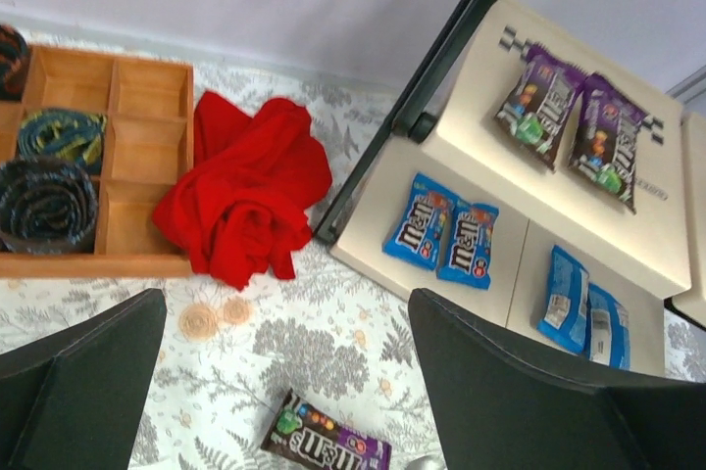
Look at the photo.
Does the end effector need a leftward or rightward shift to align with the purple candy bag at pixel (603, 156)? right
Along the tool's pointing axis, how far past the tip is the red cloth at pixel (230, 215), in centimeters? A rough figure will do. 18
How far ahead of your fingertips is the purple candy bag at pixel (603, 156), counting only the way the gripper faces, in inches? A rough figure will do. 7
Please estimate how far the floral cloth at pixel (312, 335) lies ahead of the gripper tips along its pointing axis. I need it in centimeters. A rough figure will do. 13
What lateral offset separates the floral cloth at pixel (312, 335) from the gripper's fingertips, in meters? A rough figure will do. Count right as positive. 0.02
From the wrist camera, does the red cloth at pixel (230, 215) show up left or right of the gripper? left
